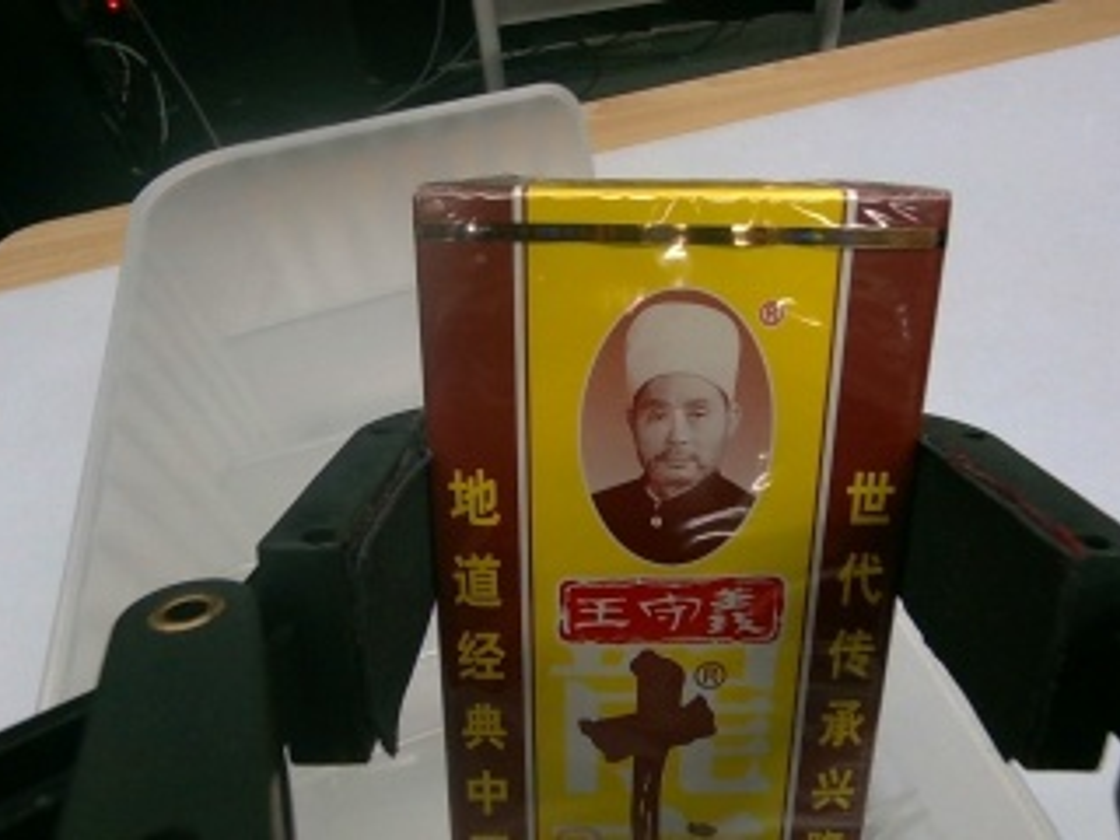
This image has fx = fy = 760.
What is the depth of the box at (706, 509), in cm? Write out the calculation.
Real size ≈ 5.3 cm
Edges: (435, 509), (904, 509)
Size in the image = 904 − 435 = 469 px
Distance = focal length × real size / size in the image = 760 × 5.3 / 469 = 8.6 cm
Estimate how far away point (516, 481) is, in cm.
8.5
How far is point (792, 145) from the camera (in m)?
0.36
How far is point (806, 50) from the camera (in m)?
1.74
